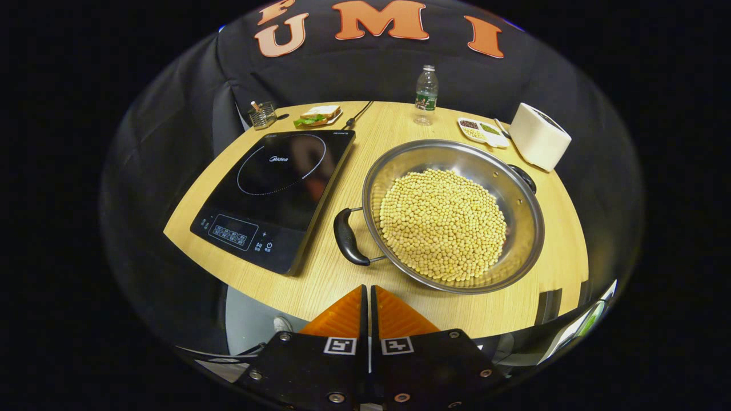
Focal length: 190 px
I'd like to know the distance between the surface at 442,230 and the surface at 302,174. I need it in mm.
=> I get 247 mm.
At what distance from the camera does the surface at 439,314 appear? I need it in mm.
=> Maybe 190 mm.
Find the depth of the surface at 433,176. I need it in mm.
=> Its depth is about 318 mm.
